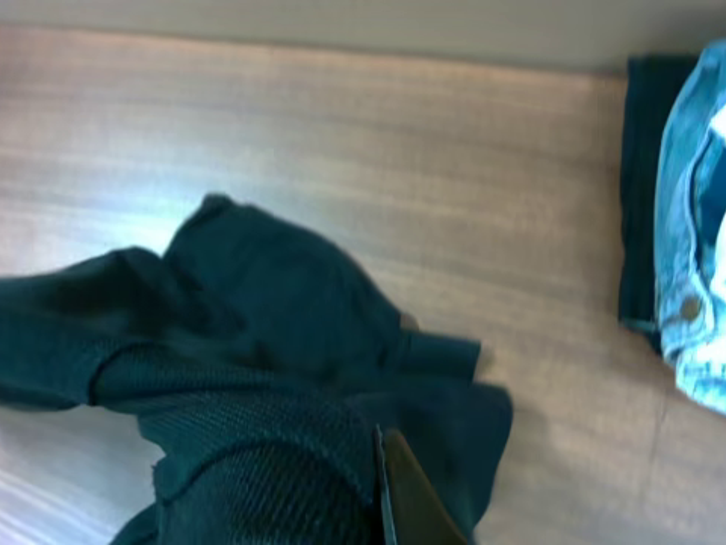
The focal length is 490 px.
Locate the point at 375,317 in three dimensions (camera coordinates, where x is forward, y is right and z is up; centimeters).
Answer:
(43.3, 1.2, -3.9)

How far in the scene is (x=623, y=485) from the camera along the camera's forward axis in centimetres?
35.8

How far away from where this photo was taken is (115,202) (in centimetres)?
54.0

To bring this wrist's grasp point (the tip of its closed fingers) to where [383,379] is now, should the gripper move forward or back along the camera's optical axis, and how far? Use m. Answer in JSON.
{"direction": "forward", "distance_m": 0.311}

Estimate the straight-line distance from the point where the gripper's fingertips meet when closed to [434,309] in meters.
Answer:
0.341

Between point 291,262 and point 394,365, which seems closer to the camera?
point 394,365

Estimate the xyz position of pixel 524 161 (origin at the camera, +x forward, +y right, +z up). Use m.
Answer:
(0.460, 0.152, 0.105)

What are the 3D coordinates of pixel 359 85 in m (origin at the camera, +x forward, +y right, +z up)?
(0.527, -0.004, 0.201)

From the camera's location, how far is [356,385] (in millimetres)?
411

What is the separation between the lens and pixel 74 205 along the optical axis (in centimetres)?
55.0

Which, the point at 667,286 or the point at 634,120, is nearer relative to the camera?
the point at 667,286

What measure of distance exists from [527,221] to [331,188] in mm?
190

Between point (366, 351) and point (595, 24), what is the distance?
346mm

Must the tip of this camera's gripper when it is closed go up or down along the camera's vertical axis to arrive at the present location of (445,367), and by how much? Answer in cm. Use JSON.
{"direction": "down", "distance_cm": 4.3}

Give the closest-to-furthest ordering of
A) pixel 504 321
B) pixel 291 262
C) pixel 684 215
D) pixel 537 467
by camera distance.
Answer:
pixel 684 215, pixel 537 467, pixel 504 321, pixel 291 262

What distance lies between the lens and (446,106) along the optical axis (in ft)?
1.628

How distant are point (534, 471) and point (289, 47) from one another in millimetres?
503

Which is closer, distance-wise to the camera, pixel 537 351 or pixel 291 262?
pixel 537 351

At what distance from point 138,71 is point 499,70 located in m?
0.432

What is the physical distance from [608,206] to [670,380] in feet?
0.502

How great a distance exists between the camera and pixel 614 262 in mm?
412

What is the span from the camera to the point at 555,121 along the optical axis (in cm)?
46.7

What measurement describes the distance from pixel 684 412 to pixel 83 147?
0.660 meters

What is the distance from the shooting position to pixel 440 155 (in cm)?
48.0

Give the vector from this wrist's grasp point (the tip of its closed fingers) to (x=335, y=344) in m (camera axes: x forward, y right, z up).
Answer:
(0.338, -0.025, -0.029)

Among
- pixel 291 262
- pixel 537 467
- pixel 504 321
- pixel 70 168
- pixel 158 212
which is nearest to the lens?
pixel 537 467

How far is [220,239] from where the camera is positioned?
485 mm
